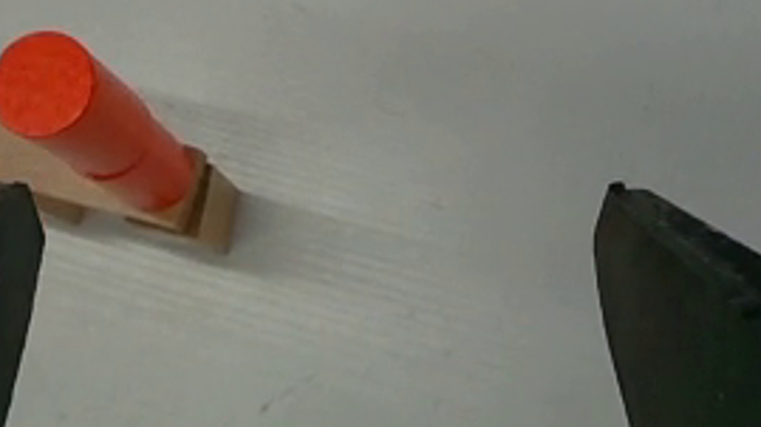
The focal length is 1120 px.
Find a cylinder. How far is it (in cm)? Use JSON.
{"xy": [52, 94], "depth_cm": 24.1}
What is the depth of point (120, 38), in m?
0.415
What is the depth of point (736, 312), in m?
0.097
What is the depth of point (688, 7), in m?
0.393
